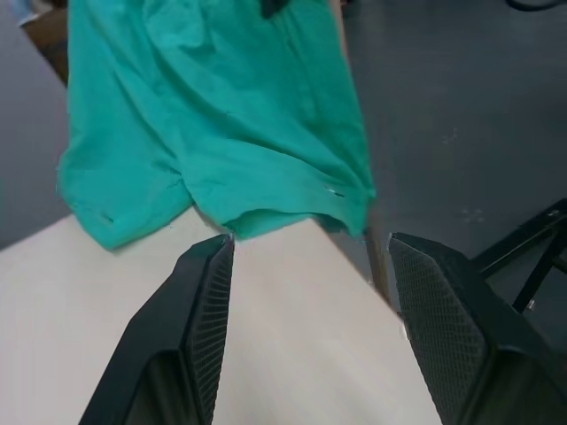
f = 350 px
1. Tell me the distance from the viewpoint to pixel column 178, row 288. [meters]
0.071 meters.
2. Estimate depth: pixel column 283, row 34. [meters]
0.353 meters.
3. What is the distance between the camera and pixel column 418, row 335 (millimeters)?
85 millimeters.
